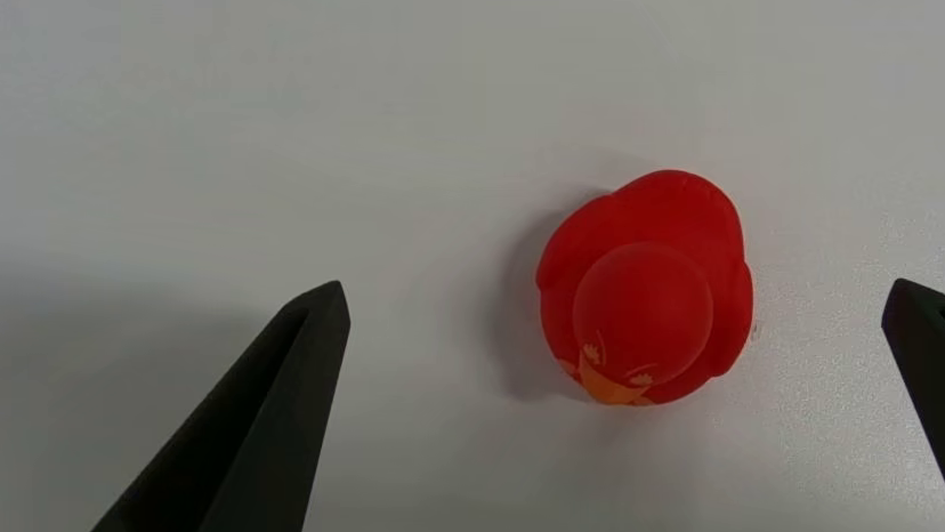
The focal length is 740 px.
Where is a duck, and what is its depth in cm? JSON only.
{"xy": [645, 287], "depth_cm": 13.0}
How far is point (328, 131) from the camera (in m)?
0.178
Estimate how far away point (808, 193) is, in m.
0.179
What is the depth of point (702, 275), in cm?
13.9
